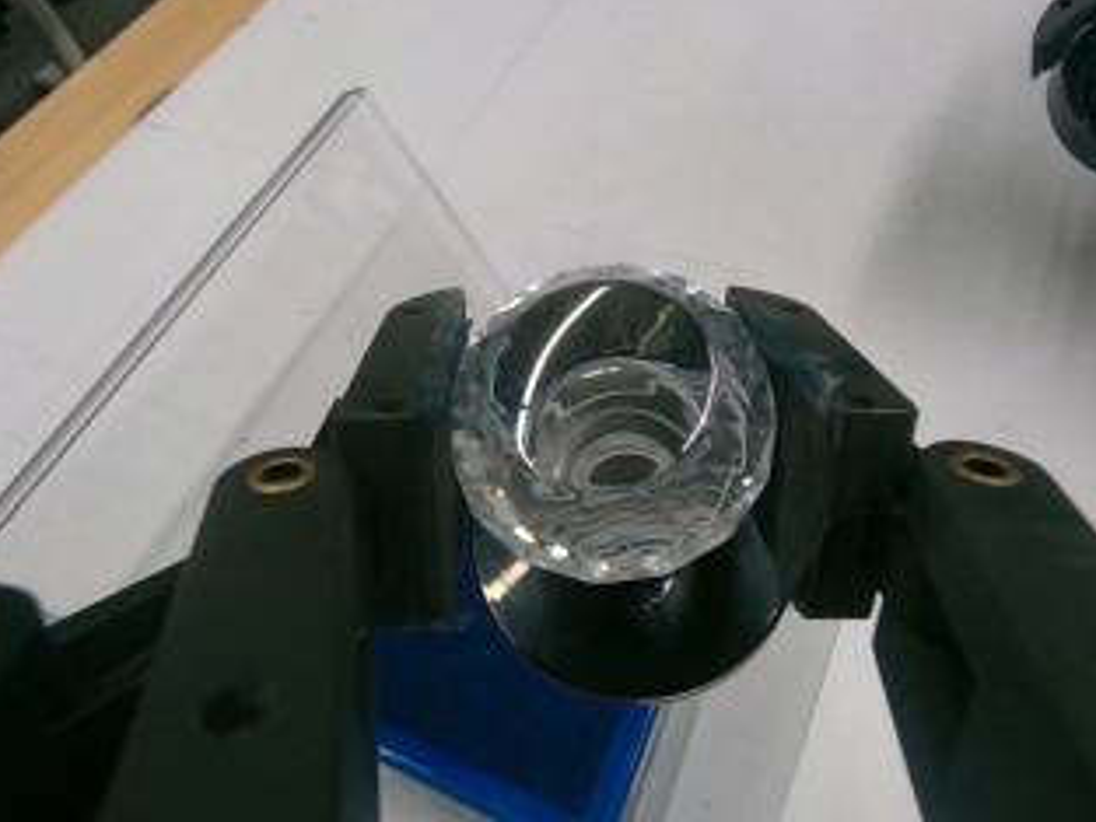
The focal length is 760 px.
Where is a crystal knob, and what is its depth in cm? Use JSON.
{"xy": [611, 386], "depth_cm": 10.4}
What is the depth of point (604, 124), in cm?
30.8
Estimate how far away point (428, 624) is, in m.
0.089
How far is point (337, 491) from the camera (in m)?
0.075
